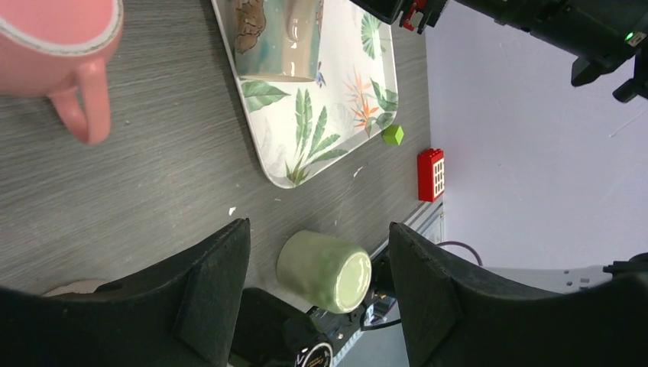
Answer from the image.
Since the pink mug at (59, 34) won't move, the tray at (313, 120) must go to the left in the image to meet it.
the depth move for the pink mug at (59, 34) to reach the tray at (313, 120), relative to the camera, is farther
